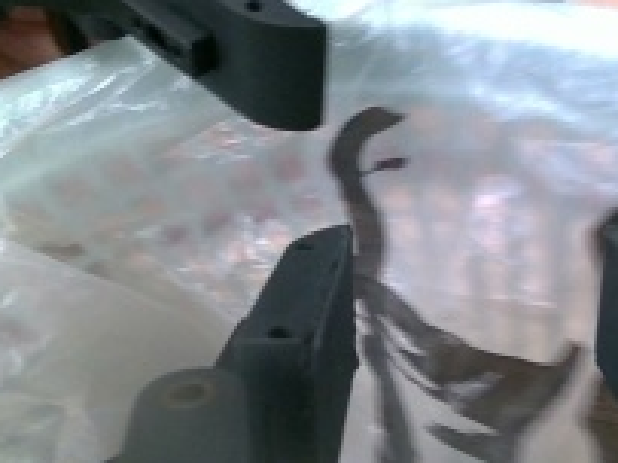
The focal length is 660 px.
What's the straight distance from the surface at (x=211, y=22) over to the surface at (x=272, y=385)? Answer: 6.7 centimeters
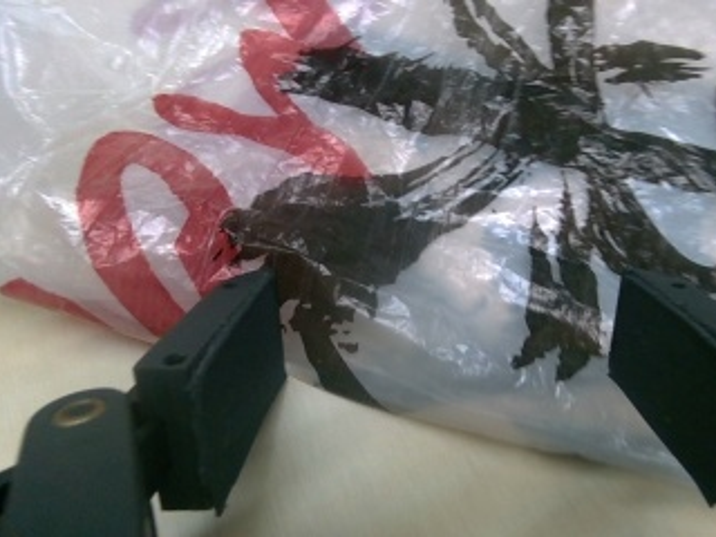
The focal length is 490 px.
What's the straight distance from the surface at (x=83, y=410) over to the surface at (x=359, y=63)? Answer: 11.7 centimeters
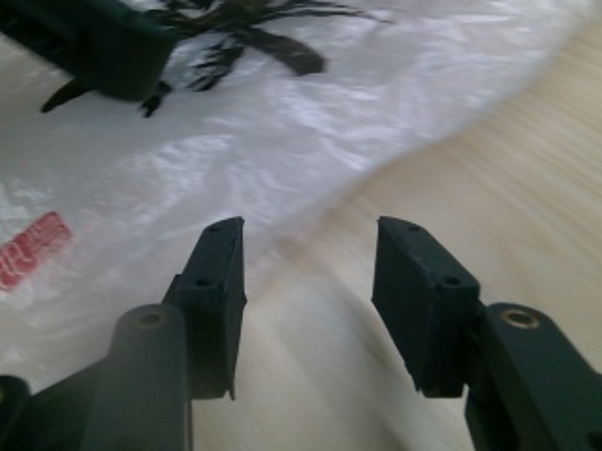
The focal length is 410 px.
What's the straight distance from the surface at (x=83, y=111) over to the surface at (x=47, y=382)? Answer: 12.1 centimeters
